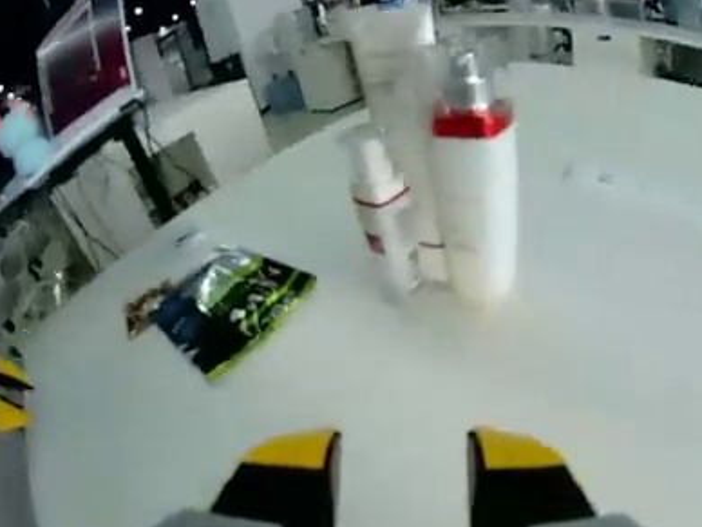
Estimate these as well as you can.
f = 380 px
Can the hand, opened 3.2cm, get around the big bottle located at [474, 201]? No.
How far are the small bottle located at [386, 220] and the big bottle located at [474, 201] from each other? 5.5cm.
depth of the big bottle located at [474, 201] 19.4cm.
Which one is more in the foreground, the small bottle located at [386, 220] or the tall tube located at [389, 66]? The tall tube.
